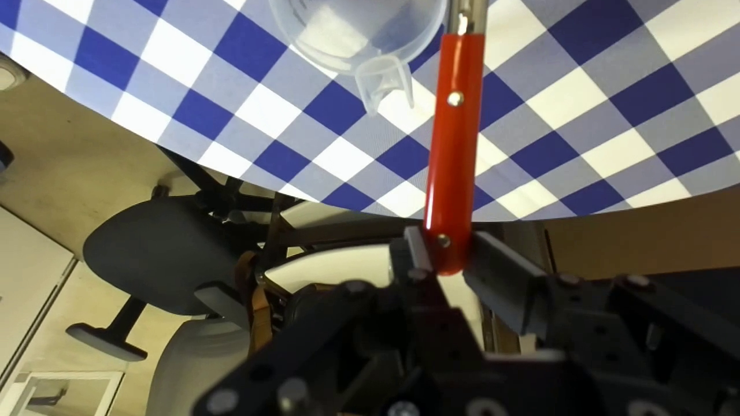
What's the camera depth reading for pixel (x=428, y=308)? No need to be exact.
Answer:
4 in
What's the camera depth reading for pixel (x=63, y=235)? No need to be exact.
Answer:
83 in
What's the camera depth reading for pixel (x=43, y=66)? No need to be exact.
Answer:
14 in
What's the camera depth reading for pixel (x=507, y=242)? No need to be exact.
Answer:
35 in
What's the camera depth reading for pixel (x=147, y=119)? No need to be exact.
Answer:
15 in
